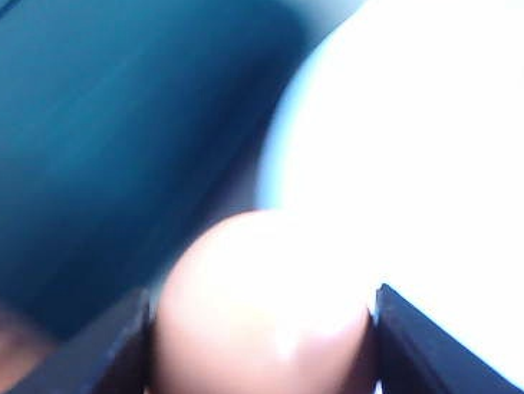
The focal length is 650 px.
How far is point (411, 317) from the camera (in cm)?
11.0
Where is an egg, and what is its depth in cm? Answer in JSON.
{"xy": [263, 363], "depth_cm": 9.2}
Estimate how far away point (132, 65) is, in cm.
36.1
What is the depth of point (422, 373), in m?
0.092
